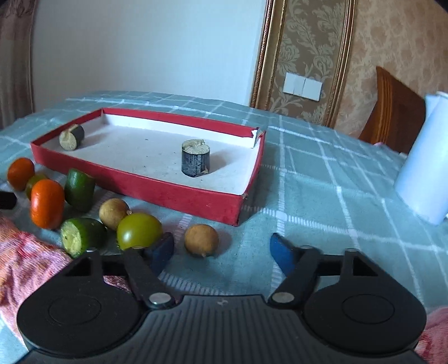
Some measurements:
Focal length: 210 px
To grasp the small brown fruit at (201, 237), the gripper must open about 2.6 cm.
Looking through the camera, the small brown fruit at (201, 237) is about 15.0 cm away.
